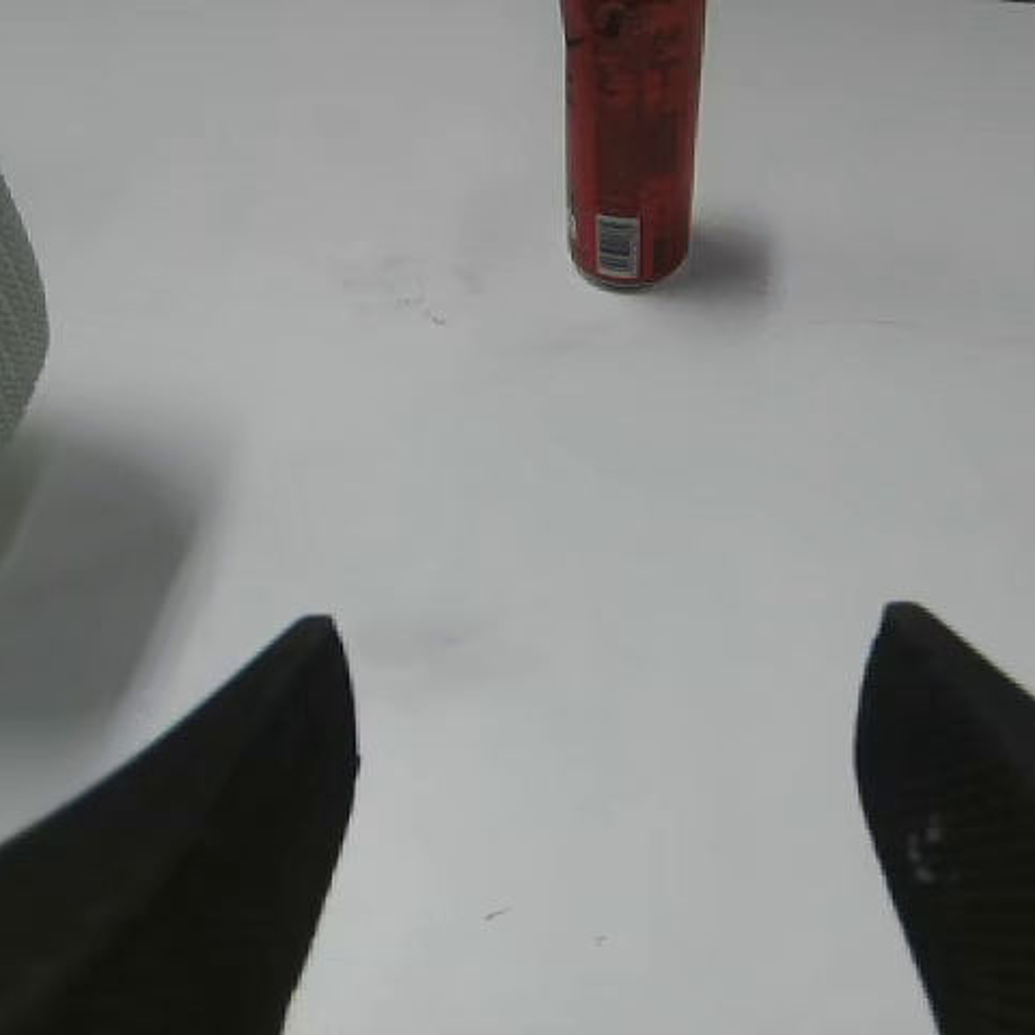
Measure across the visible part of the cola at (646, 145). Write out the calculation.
Physical span ≈ 5.2 cm
Edge pixels: (566, 145), (695, 145)
Span in the image = 695 − 566 = 129 px
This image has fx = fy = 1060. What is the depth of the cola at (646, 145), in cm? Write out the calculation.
Distance from the camera = focal length × physical span / span in the image = 1060 × 5.2 / 129 = 42.7 cm
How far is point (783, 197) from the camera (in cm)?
51.0
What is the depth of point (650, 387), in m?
0.436
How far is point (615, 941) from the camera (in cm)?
30.8
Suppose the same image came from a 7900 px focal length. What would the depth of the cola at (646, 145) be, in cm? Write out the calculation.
Distance from the camera = focal length × physical span / span in the image = 7900 × 5.2 / 129 = 318.4 cm
